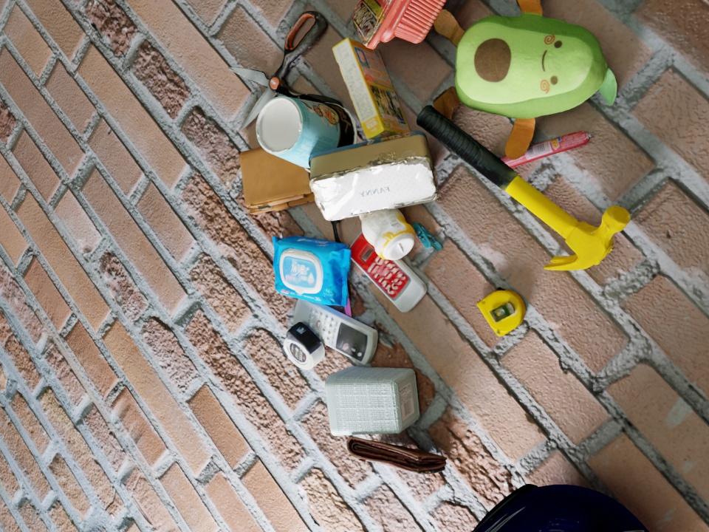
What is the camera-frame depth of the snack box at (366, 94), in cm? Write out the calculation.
Edges: (349, 38), (387, 136)
Actual size across the line of sight ≈ 14.8 cm
Size in the image = √((387 − 349)² + (136 − 38)²) = 105 px
Focal length ≈ 680 px
Distance from the camera = focal length × actual size / size in the image = 680 × 14.8 / 105 = 95.8 cm
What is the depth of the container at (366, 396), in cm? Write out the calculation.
Edges: (325, 402), (418, 402)
Actual size across the line of sight ≈ 13.6 cm
Size in the image = 418 − 325 = 93 px
Distance from the camera = focal length × actual size / size in the image = 680 × 13.6 / 93 = 99.4 cm
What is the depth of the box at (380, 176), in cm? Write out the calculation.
Edges: (311, 189), (432, 165)
Actual size across the line of sight ≈ 16.9 cm
Size in the image = √((432 − 311)² + (189 − 165)²) = 123 px
Distance from the camera = focal length × actual size / size in the image = 680 × 16.9 / 123 = 93.4 cm
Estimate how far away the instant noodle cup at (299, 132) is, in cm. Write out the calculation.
Edges: (255, 133), (356, 133)
Actual size across the line of sight ≈ 14.3 cm
Size in the image = 356 − 255 = 101 px
Distance from the camera = focal length × actual size / size in the image = 680 × 14.3 / 101 = 96.3 cm
